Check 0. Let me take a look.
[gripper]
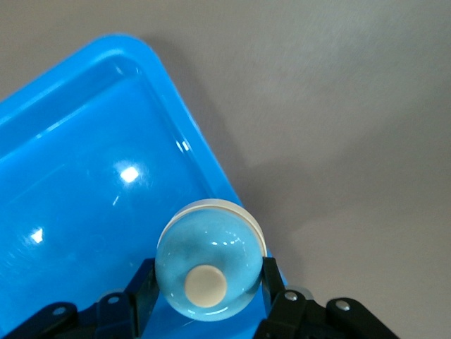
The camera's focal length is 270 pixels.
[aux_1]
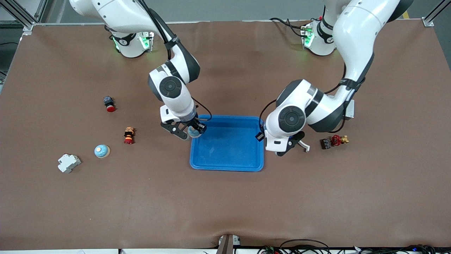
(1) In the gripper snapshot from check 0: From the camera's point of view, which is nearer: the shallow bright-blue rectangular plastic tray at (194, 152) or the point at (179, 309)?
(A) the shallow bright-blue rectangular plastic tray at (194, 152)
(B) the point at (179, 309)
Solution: (B)
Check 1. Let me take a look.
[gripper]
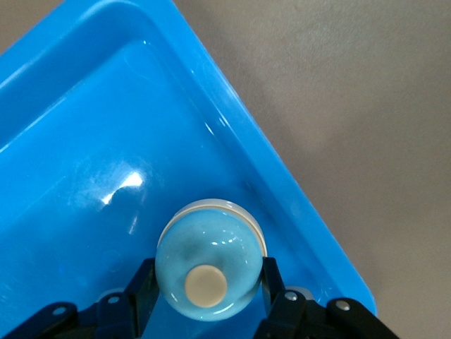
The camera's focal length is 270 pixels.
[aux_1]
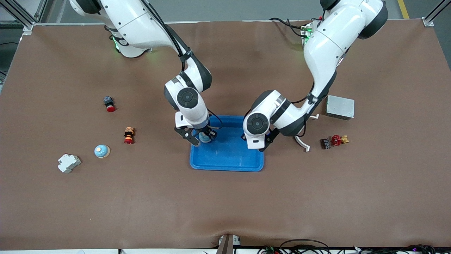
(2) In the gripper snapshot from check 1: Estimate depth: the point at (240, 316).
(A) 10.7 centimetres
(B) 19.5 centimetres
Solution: (B)
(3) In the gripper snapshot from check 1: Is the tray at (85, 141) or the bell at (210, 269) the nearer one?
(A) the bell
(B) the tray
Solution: (A)
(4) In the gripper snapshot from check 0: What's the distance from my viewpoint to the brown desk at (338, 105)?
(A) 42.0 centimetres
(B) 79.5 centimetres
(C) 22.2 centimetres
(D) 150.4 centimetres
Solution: (C)
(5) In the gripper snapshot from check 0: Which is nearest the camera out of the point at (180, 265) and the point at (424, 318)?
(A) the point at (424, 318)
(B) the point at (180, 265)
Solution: (B)
